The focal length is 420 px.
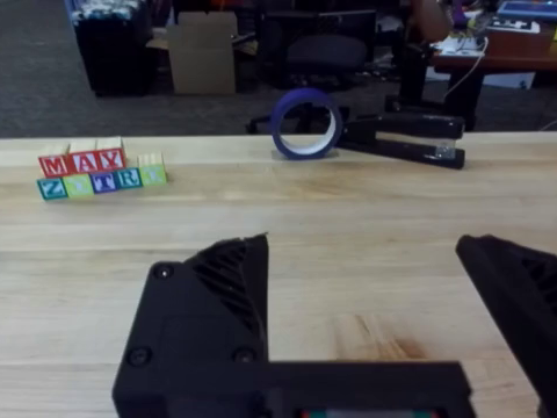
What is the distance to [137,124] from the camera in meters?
2.848

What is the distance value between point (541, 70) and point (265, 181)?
1227 millimetres

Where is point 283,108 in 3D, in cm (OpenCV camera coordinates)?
(0.7, -13.3, 56.1)

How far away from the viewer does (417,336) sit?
35.7 cm

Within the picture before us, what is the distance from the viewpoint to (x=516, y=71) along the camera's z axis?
4.556 ft

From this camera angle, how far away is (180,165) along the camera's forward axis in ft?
1.935

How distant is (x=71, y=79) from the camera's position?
356.4 centimetres

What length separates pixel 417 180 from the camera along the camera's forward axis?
21.95 inches

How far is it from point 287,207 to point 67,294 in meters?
0.252

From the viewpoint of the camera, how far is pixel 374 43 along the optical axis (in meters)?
2.270

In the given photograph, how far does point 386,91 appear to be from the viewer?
123.18 inches

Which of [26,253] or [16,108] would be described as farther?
[16,108]

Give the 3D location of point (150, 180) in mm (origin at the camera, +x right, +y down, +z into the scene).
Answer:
(-167, -37, 546)

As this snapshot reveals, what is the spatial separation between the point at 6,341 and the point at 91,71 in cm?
321.9

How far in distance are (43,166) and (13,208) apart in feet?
0.214

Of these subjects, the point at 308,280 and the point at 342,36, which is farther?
the point at 342,36

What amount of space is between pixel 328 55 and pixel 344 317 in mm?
1972

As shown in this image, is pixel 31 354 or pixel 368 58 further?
pixel 368 58

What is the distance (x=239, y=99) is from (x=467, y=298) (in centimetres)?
298.4

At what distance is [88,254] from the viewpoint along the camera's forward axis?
0.437 m

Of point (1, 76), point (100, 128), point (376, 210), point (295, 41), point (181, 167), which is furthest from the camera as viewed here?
point (1, 76)

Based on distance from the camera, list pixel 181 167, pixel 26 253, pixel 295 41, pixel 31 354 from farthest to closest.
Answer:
pixel 295 41, pixel 181 167, pixel 26 253, pixel 31 354

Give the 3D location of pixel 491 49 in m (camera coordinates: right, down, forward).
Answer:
(0.701, -0.525, 1.414)
